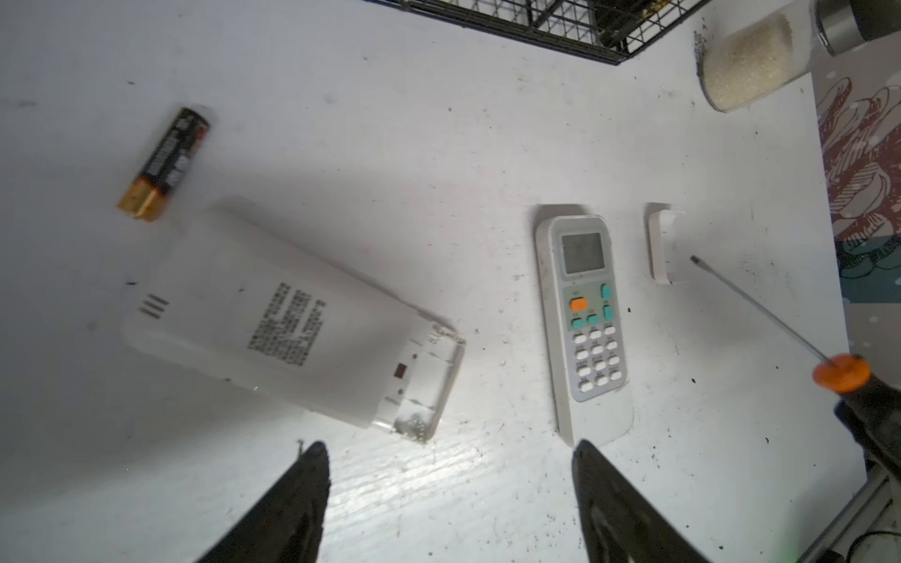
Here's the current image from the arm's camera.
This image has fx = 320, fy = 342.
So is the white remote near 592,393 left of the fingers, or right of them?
right
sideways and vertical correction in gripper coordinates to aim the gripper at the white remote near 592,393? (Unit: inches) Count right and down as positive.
3.5, 2.4
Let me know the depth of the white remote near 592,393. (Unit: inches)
7.6
